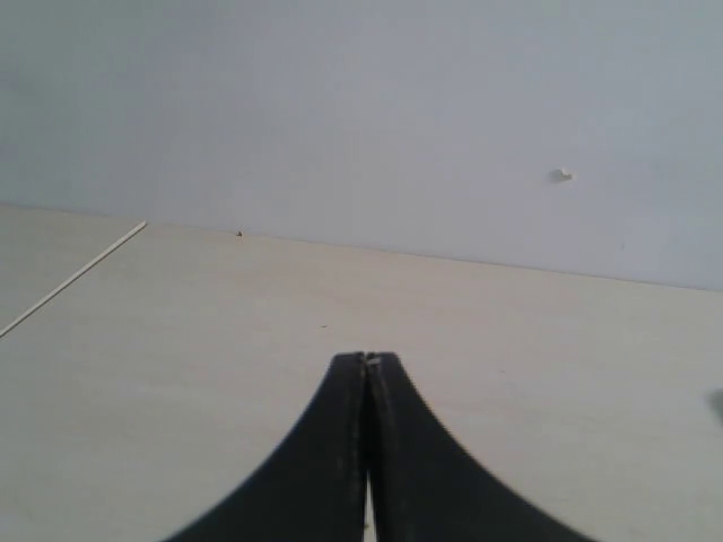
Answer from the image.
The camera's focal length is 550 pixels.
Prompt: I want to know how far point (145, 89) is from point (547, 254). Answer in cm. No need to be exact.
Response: 52 centimeters

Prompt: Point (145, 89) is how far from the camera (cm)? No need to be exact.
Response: 66 centimeters

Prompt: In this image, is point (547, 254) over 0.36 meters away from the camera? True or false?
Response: True

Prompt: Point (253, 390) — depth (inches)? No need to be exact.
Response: 18 inches

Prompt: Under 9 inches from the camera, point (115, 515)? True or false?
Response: False

